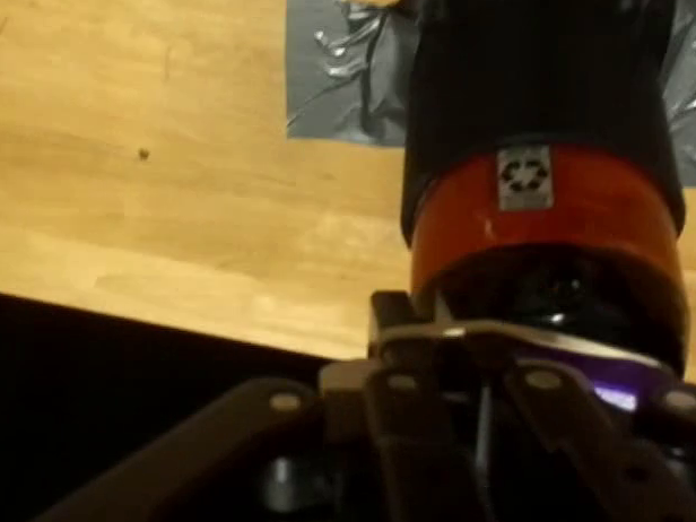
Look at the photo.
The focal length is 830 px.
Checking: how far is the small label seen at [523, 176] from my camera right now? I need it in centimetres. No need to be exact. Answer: 22 centimetres
